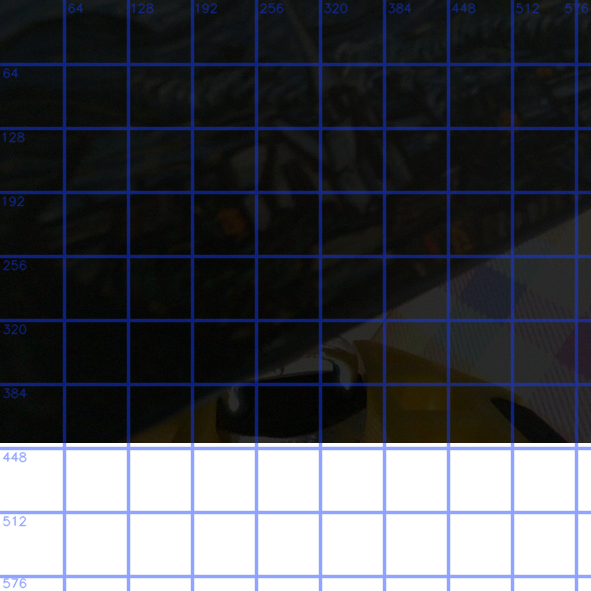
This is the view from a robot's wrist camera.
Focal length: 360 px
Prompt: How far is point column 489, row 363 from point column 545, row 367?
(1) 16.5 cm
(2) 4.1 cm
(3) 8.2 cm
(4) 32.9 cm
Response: 3

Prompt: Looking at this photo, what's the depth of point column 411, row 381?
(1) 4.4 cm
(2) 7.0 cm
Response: 2

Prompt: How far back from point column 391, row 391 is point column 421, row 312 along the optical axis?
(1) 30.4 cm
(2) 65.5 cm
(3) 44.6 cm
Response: 2

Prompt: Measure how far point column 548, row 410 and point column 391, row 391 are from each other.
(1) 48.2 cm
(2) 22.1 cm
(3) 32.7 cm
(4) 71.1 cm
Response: 4

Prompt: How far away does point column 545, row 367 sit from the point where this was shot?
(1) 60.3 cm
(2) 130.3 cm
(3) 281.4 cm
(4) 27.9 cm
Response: 1

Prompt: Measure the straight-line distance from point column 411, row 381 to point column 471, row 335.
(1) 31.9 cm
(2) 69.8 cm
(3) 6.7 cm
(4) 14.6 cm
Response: 2

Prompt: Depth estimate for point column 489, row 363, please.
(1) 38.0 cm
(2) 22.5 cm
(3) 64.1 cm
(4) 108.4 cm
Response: 3

